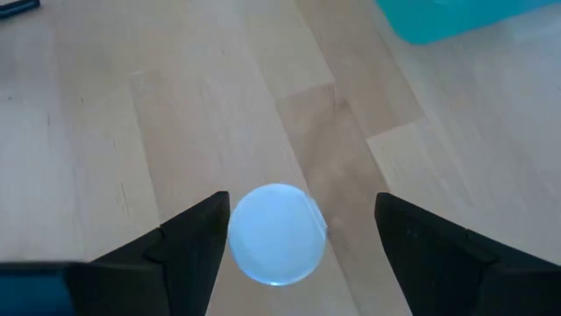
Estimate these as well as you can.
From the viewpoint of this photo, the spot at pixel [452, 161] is 7.2 inches away.
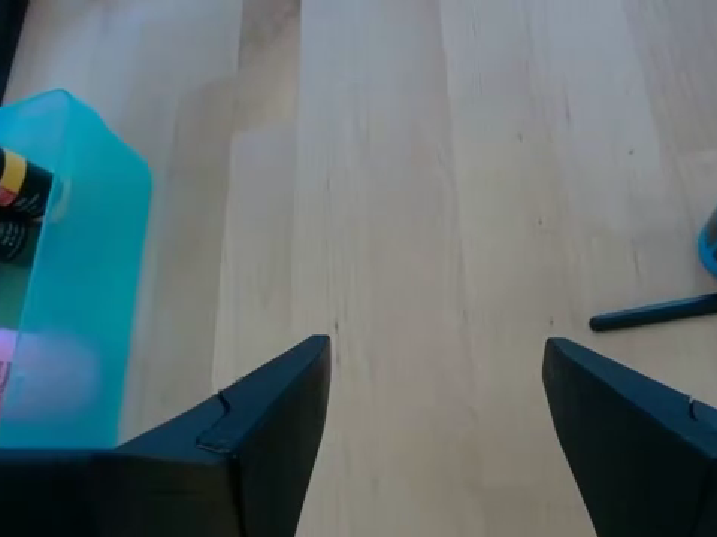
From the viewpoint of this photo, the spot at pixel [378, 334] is 9.2 inches away.
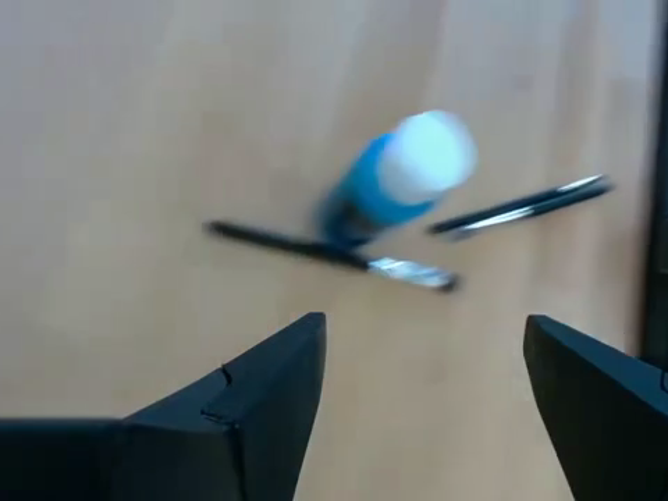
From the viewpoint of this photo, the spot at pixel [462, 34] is 11.2 inches away.
